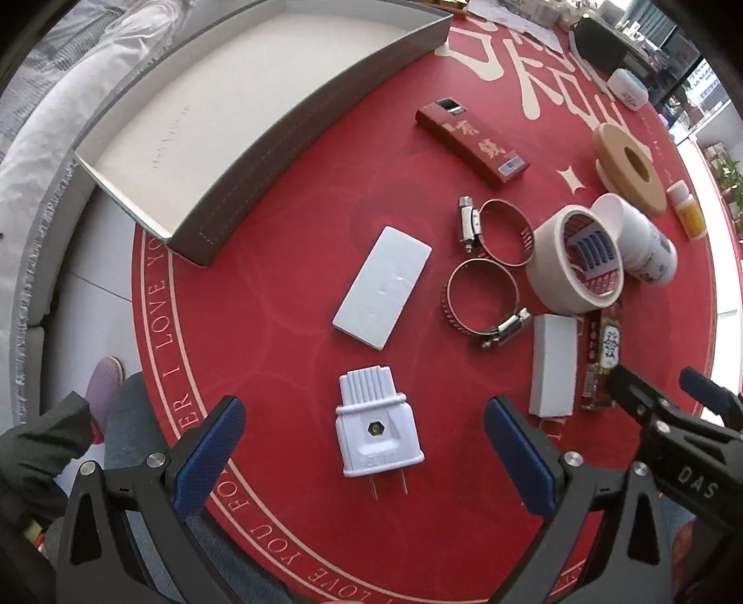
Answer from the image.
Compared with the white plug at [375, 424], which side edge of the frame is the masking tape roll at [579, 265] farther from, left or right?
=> Left
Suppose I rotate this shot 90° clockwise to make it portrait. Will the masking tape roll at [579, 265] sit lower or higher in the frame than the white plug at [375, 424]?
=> Lower
